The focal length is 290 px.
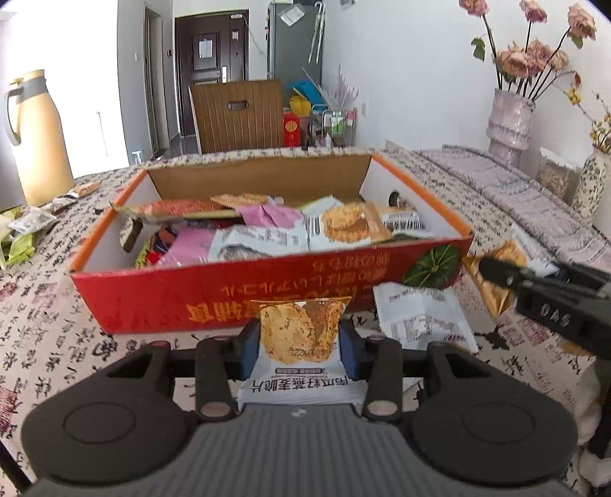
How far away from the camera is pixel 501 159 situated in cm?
58.6

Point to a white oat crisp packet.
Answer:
[301,344]

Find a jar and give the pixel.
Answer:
(553, 172)

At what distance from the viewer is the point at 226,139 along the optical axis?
1067 mm

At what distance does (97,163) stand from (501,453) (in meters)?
3.103

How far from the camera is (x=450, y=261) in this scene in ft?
0.717

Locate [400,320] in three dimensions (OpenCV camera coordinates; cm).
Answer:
(6.7, 4.3, 18.0)

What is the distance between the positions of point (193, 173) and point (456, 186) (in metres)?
0.483

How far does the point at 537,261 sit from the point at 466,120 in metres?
0.967

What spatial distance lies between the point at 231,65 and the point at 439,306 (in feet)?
15.646

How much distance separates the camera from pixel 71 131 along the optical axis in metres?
1.889

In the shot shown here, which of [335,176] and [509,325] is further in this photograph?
[335,176]

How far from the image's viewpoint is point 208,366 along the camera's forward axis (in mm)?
78

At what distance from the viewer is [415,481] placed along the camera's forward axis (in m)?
0.036

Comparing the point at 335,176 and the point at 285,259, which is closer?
the point at 285,259

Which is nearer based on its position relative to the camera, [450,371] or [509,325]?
[450,371]

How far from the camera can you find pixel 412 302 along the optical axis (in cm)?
18.6

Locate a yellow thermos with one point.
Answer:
(38, 138)

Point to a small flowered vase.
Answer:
(591, 179)

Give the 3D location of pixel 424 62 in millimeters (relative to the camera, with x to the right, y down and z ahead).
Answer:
(571, -888, 998)

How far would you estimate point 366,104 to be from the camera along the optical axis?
1695 mm

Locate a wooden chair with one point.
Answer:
[237,114]
